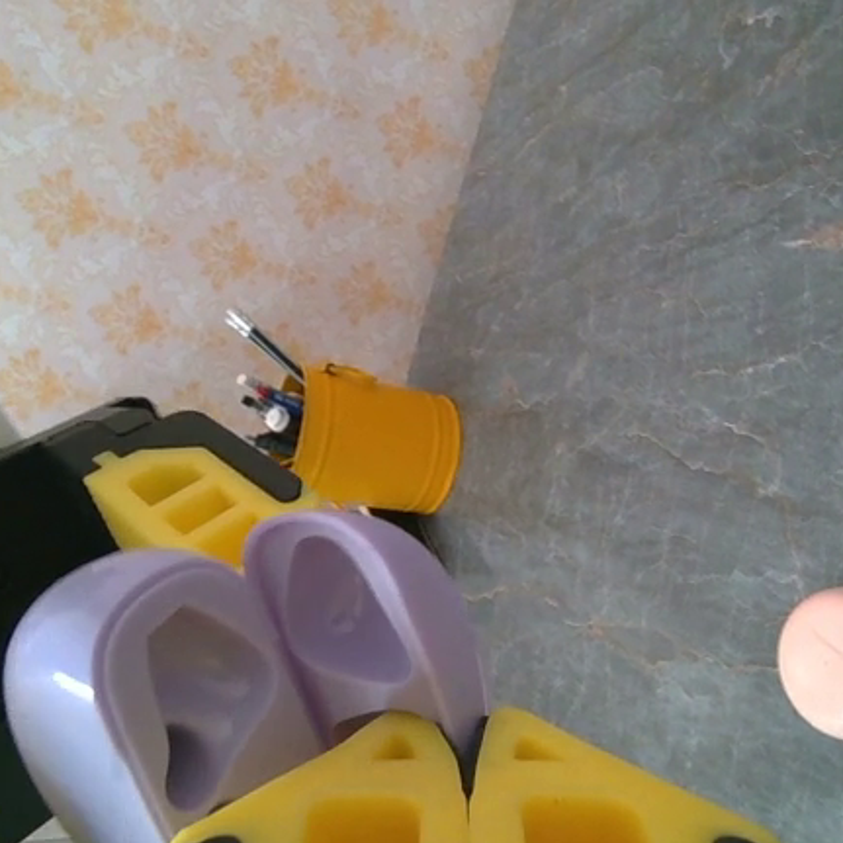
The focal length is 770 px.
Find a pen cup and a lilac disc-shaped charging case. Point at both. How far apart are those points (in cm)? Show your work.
Pen cup: pixel (378, 444), depth ~ 51.9 cm
Lilac disc-shaped charging case: pixel (175, 679), depth ~ 7.7 cm
Offset across the image ~ 4.9 cm
Depth offset = 51.9 - 7.7 = 44.2 cm
Total distance = sqrt(offset across the image**2 + depth offset**2) = sqrt(4.9**2 + 44.2**2) = 44.5 cm
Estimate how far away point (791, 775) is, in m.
0.278
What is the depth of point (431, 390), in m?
0.609
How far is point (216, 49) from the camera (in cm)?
58.4
